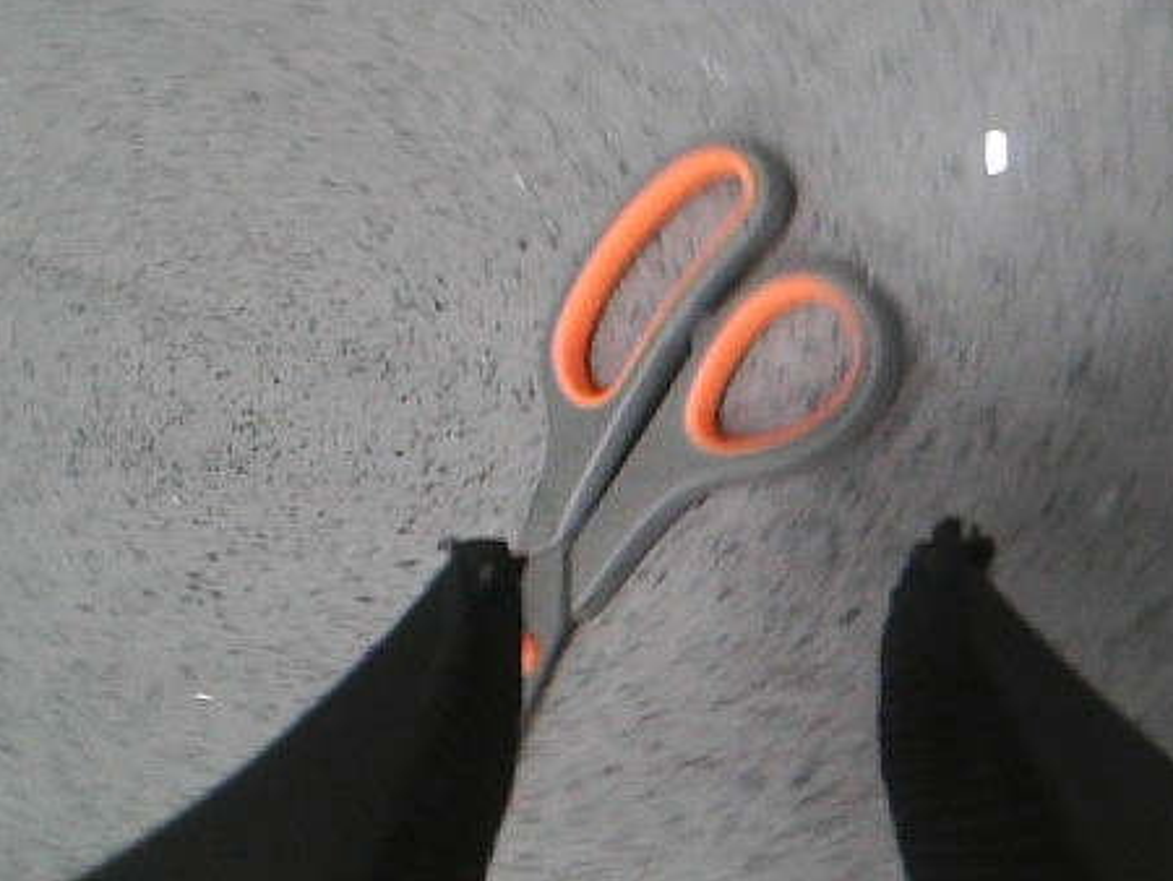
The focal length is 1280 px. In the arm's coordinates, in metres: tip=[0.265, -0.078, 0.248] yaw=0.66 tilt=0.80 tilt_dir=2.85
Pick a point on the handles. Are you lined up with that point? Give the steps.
Handles: at (723, 337)
Going straight down, the gripper lands at: (1068, 637)
Gap right in the image ≈ -0.064 m
Gap up in the image ≈ 0.057 m
Image right, in the arm's axes = (cos(yaw), sin(yaw)) = (cos(0.66), sin(0.66)) = (0.790, 0.613)
Image up, in the arm's axes = (-sin(yaw), cos(yaw)) = (-0.613, 0.790)
Move = gap right × image right + gap up × image up = -0.064 × (0.790, 0.613) + 0.057 × (-0.613, 0.790) = (-0.086, 0.006) m
Target = tip + move = (0.265, -0.078) + (-0.086, 0.006) = (0.179, -0.072) m
Length of the move = √((-0.086)² + 0.006²) = 0.086 m
Lined up (within 0.02 m)? 0.086 ≥ 0.02, so no
